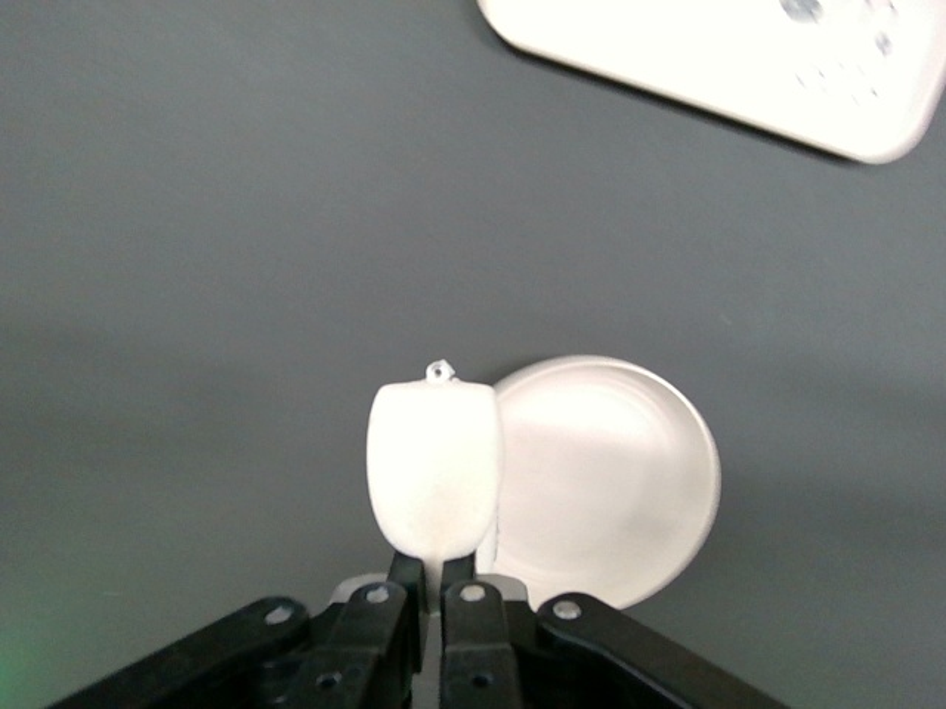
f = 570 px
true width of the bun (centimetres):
3
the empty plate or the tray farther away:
empty plate
